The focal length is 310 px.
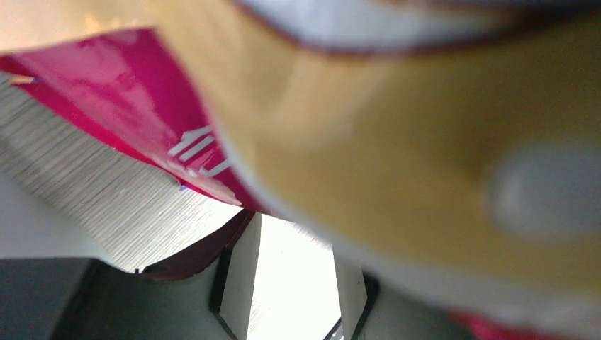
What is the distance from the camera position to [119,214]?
177mm

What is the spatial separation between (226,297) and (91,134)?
0.412 feet

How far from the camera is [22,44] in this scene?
0.407 ft

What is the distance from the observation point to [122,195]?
0.175 metres

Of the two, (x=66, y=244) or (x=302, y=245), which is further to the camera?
(x=302, y=245)

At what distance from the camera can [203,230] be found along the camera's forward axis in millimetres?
211

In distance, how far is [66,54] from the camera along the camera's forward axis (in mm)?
125

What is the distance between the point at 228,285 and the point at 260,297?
191mm

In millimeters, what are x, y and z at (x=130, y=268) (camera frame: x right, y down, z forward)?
(-105, 60, 188)

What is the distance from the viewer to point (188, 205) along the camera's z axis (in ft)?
0.656

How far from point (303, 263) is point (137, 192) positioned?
15.5 centimetres

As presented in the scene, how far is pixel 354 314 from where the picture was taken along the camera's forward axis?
0.284 feet

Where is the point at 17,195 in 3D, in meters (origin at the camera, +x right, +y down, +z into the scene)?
(-0.135, 0.012, 0.144)

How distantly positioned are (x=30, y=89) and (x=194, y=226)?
0.113 meters

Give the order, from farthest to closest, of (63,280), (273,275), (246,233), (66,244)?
(273,275)
(66,244)
(246,233)
(63,280)

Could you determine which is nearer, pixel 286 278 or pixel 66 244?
pixel 66 244

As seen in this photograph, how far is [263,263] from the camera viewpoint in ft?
0.815

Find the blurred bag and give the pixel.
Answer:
(397, 142)
